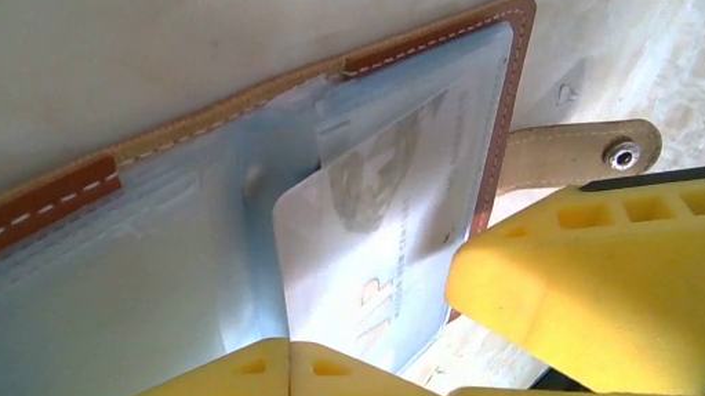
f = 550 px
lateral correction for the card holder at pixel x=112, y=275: Left
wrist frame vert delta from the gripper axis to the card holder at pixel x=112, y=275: Up 23 millimetres
